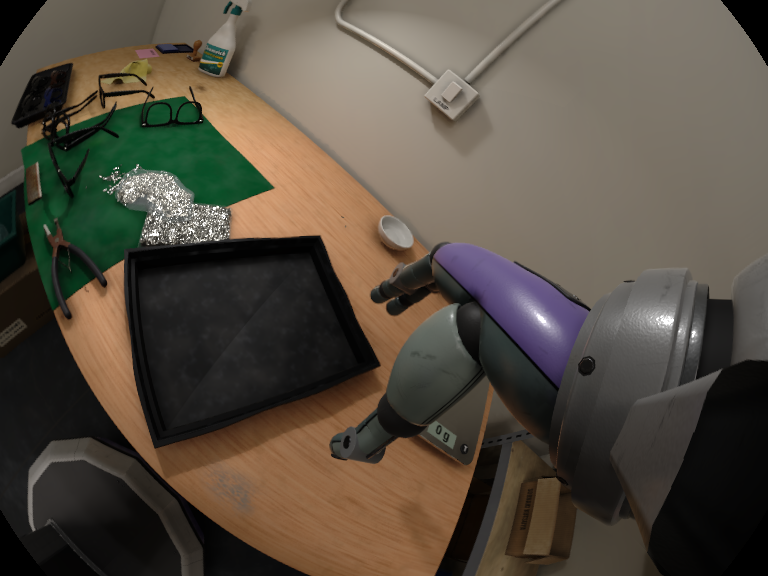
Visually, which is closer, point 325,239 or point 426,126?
point 325,239

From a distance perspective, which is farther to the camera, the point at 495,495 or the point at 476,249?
the point at 495,495

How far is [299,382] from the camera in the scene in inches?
11.61

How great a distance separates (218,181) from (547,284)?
47.3 cm

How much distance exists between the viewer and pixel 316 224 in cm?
45.3

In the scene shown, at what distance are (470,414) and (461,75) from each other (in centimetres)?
64.7

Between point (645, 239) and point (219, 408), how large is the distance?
0.806m

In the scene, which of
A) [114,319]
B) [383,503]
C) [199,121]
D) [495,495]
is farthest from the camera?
[495,495]

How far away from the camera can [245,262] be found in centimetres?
33.1

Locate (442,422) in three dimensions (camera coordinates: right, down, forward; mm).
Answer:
(89, 205, 365)

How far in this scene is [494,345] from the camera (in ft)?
0.220

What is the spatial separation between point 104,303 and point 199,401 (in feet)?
0.534

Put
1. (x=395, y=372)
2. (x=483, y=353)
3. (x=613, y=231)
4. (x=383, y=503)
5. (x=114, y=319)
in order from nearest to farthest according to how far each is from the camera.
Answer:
(x=483, y=353) → (x=395, y=372) → (x=114, y=319) → (x=383, y=503) → (x=613, y=231)

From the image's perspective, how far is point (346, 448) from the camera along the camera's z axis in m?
0.110

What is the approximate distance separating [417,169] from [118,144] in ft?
2.053

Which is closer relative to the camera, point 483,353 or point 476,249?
point 483,353

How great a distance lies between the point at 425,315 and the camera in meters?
0.500

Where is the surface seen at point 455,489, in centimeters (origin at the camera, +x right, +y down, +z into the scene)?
(11.3, 31.8, 32.7)

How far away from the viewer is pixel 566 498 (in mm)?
548

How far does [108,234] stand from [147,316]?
13.9 centimetres

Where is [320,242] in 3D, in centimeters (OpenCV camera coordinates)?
(-9.8, -7.0, 39.8)

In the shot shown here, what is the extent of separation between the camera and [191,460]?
0.575ft

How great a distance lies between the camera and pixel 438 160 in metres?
0.527
